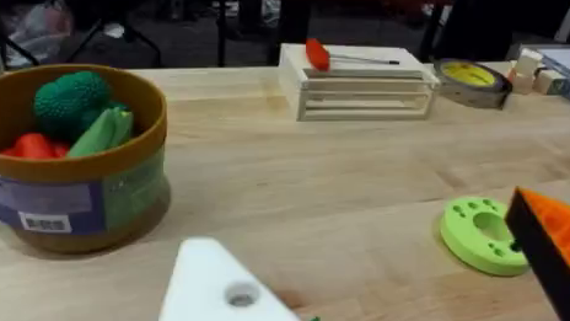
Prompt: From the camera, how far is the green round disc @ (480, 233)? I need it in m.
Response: Roughly 0.420 m from the viewpoint.

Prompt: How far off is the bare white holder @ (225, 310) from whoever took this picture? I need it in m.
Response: It's about 0.149 m away.

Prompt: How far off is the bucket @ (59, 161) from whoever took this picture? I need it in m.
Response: 0.282 m, roughly.

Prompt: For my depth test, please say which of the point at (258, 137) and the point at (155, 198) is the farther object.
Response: That's the point at (258, 137).

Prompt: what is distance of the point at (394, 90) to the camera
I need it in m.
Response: About 0.583 m.

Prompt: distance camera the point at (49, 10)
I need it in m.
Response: About 2.532 m from the camera.

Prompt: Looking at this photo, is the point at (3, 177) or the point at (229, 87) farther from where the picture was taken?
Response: The point at (229, 87) is further.

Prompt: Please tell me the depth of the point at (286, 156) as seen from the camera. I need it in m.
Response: 0.487 m from the camera.

